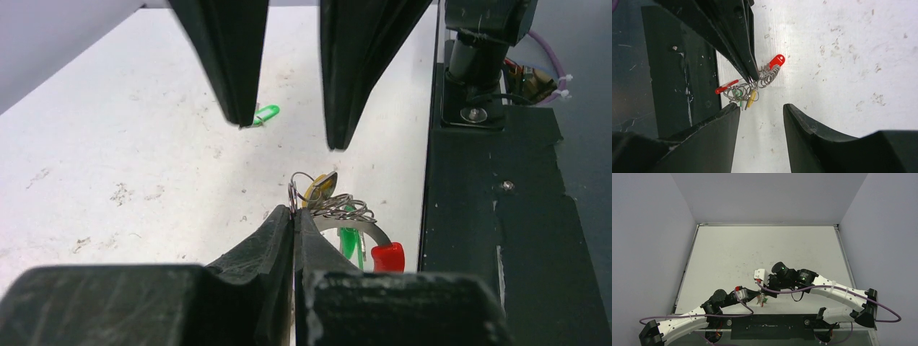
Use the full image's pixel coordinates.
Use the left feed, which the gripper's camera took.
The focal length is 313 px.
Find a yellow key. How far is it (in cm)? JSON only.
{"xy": [321, 186], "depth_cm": 16.1}
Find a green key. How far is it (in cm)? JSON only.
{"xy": [350, 241], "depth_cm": 17.9}
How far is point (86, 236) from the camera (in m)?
0.349
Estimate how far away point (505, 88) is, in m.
0.420
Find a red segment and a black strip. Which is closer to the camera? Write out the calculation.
Red segment: at (387, 255), depth ≈ 17.1 cm
Black strip: at (499, 238), depth ≈ 28.4 cm
Depths: 17.1 < 28.4
Closer to the camera: red segment
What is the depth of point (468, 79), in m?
0.395
